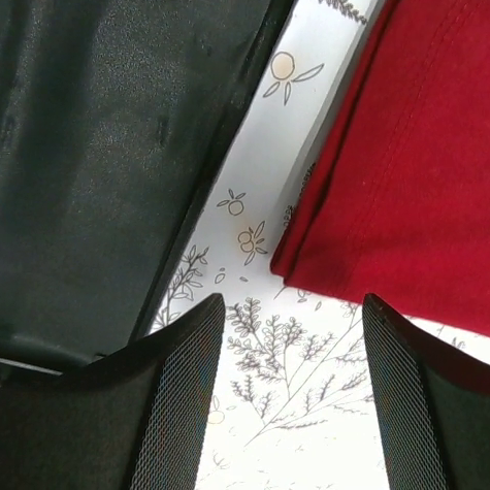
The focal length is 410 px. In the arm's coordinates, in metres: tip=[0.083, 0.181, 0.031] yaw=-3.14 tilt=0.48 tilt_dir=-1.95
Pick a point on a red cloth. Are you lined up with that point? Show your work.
Red cloth: at (463, 200)
Where the gripper would land: (284, 278)
Offset right in the picture ≈ 0.074 m
Offset up in the picture ≈ 0.028 m
Picture right, in the arm's axes = (cos(yaw), sin(yaw)) = (cos(-3.14), sin(-3.14)) = (-1.000, -0.002)
Picture up, in the arm's axes = (-sin(yaw), cos(yaw)) = (0.002, -1.000)
Move = offset right × picture right + offset up × picture up = 0.074 × (-1.000, -0.002) + 0.028 × (0.002, -1.000) = (-0.074, -0.028) m
New position = tip + move = (0.083, 0.181) + (-0.074, -0.028) = (0.009, 0.153) m
Distance to move = √((-0.074)² + (-0.028)²) = 0.079 m
Lined up (within 0.02 m)? 0.079 ≥ 0.02, so no
